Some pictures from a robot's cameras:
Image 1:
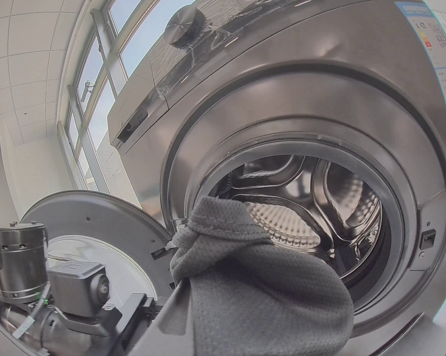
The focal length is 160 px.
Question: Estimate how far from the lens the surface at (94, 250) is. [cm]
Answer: The camera is 21.2 centimetres from the surface at (94, 250).

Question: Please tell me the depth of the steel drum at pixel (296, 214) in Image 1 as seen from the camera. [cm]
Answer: About 48.2 centimetres.

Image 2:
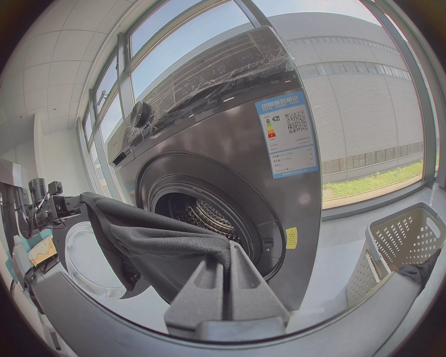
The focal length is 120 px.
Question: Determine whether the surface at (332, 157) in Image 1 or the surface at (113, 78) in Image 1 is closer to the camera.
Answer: The surface at (332, 157) in Image 1 sits closer.

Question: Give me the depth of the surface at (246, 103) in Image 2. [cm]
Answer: 14.5 centimetres from the camera.

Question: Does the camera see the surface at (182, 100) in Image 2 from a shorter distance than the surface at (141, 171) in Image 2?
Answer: Yes

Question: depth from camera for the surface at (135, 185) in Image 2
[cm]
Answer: 31.5 centimetres, roughly.

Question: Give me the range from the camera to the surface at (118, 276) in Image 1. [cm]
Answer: The surface at (118, 276) in Image 1 sits about 22.5 centimetres away.

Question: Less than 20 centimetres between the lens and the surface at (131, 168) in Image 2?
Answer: No

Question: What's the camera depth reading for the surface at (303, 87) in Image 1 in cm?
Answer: Somewhere near 13.5 centimetres.

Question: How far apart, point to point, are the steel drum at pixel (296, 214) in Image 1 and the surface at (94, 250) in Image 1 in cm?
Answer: approx 54.5 centimetres

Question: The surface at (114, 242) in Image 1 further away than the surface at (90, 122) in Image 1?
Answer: No

